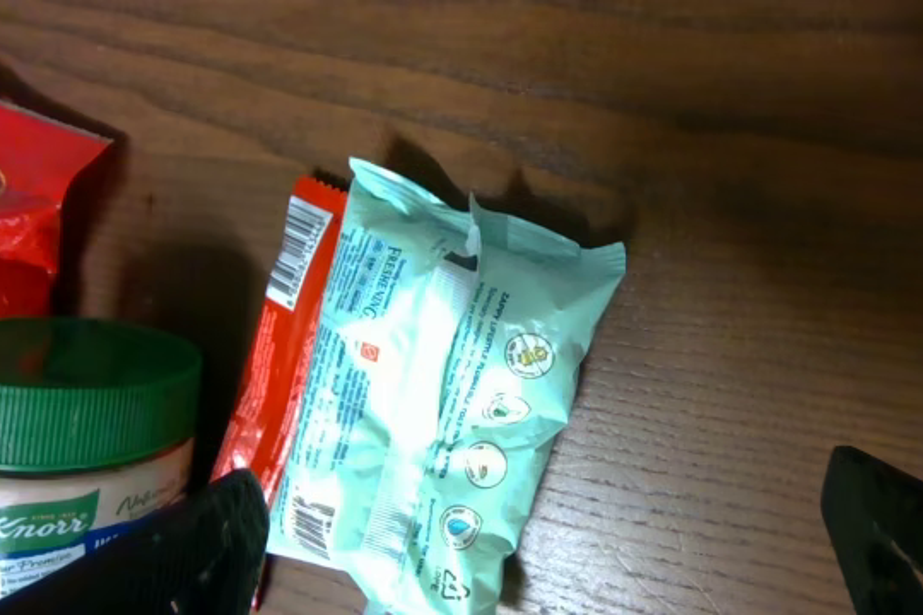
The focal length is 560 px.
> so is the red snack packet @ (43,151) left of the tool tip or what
yep
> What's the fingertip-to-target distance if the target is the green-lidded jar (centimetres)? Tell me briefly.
Estimated at 13.6 centimetres.
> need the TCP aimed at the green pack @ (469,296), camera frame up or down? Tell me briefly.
Looks like up.
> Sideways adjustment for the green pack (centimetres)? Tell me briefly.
Just about 1.6 centimetres left.
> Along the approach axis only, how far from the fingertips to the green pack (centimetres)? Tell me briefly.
5.8 centimetres.
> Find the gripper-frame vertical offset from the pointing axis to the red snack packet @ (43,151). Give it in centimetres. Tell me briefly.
Shift 4.1 centimetres up to line up.
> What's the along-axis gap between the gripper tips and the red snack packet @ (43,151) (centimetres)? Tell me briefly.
Roughly 11.9 centimetres.
